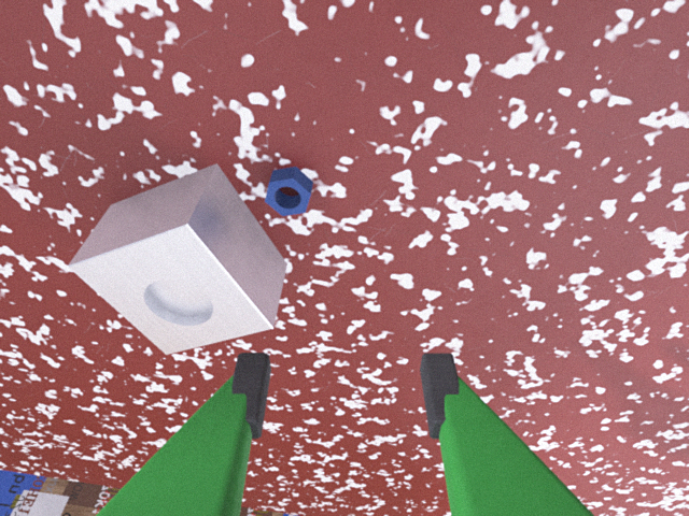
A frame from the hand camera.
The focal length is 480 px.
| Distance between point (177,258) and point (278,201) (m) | 0.05 metres |
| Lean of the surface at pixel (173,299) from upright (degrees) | 90° |
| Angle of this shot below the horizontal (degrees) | 47° |
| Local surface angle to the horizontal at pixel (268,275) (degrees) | 90° |
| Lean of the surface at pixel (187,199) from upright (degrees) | 0° |
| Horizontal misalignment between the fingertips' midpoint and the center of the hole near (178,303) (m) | 0.10 metres |
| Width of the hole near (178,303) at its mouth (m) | 0.03 metres |
